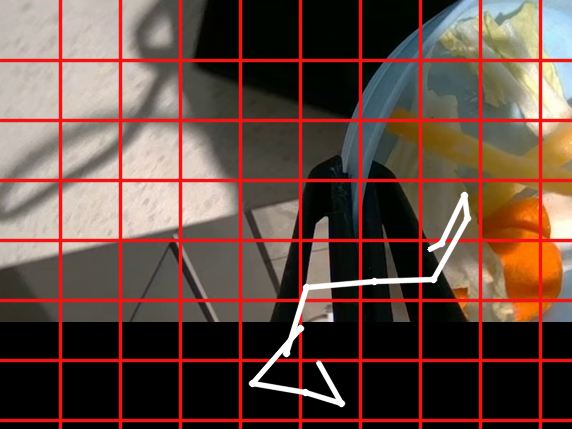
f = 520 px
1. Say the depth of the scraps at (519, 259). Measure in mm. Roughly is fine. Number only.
146
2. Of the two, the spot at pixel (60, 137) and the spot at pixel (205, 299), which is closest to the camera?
spot at pixel (60, 137)
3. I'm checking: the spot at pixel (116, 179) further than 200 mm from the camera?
Yep
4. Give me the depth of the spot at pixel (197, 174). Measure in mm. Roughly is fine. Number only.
274
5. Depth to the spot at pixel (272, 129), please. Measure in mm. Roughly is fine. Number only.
260
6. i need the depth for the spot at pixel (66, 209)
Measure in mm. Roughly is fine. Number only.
290
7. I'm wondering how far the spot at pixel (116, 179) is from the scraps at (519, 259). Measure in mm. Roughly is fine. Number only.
208
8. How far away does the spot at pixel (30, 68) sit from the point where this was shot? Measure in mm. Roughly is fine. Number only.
256
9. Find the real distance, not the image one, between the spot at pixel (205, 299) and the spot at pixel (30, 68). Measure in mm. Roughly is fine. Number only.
629
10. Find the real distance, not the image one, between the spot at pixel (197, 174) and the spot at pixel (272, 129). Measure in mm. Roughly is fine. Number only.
48
